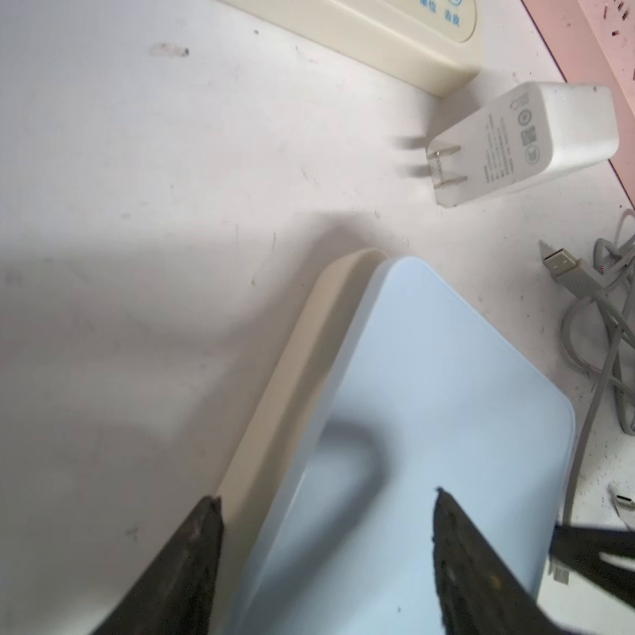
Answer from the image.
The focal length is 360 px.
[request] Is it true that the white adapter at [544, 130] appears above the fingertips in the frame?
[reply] yes
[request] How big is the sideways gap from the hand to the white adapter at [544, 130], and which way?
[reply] right: 7.9cm
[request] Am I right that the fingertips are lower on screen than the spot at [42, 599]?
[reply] no
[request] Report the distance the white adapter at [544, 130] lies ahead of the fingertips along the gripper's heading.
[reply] 7.8cm
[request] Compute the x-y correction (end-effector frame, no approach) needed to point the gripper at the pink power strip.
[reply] right: 16.1cm, up: 12.8cm
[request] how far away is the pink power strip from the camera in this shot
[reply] 20.8cm
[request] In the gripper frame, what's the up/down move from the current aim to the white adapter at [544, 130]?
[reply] up: 8.4cm
